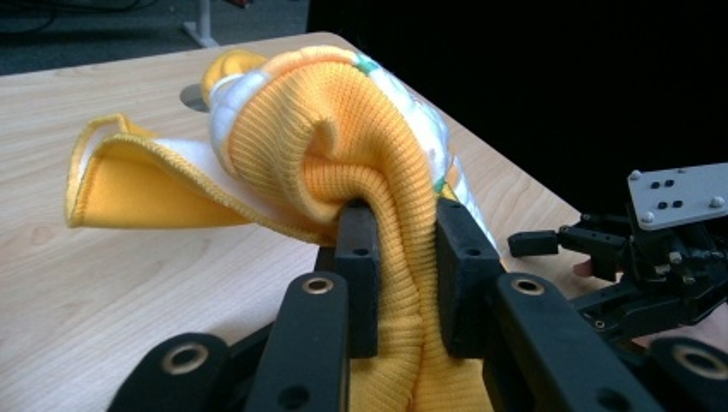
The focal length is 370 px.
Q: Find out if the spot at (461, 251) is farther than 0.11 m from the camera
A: no
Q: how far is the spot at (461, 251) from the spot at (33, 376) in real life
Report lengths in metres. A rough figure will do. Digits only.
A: 0.23
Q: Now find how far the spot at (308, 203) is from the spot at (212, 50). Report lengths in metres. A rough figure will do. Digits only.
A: 0.40
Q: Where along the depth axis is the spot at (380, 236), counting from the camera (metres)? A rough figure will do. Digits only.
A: 0.09
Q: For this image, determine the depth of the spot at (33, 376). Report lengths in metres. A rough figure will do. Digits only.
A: 0.18
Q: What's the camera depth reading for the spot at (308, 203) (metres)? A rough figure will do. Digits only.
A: 0.09
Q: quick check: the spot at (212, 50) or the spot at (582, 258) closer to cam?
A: spot at (582, 258)
